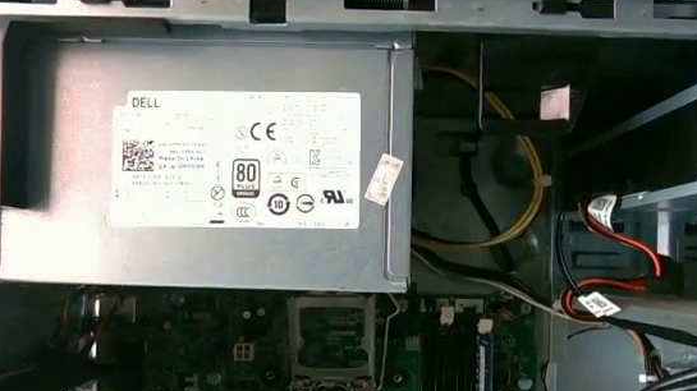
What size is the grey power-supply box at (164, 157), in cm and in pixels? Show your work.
Actual size ≈ 12.0 cm
Endpoints: (30, 155), (411, 163)
Apparent size = sqrt((411 - 30)^2 + (163 - 155)^2) = 381 px
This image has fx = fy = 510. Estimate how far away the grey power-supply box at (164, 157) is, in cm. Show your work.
Distance = focal length * actual size / apparent size = 510 * 12.0 / 381 = 16.1 cm
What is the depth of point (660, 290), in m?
0.223
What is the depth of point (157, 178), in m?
0.158
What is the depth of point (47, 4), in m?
0.149
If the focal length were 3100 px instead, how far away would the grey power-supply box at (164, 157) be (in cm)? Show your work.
Distance = focal length * actual size / apparent size = 3100 * 12.0 / 381 = 97.6 cm
